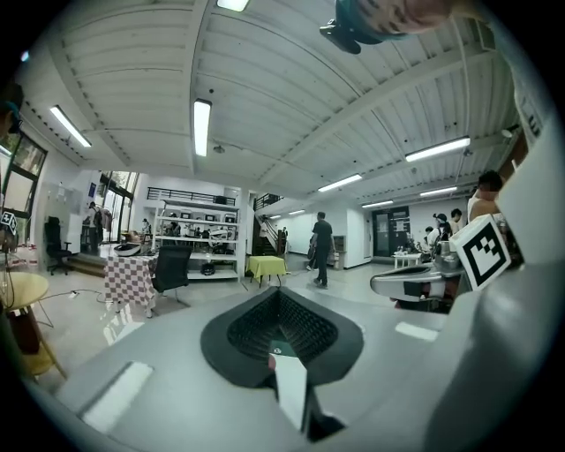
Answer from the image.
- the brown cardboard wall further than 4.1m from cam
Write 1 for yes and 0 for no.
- I can't answer that: there isn't a brown cardboard wall in the photo.
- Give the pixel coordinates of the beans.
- This photo doesn't show any beans.
